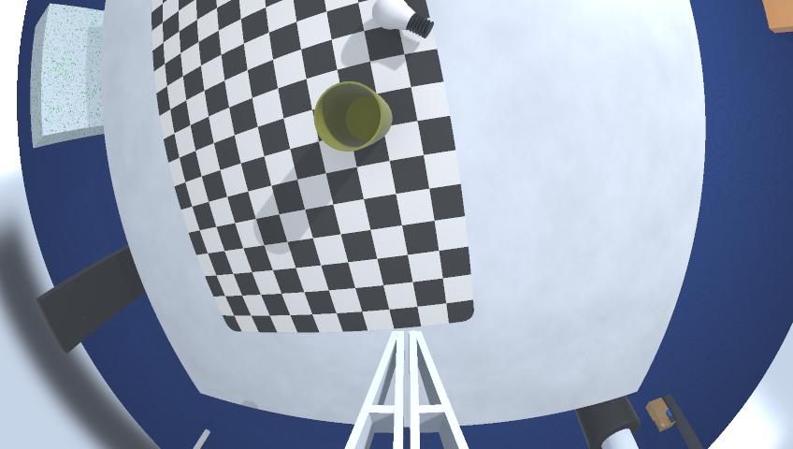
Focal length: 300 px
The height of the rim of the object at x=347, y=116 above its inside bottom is 2.1 inches.
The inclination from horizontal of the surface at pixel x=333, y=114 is 88°.
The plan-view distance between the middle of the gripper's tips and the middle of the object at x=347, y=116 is 3.4 inches.
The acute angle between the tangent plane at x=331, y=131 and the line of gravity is 1°.
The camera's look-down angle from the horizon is 70°.
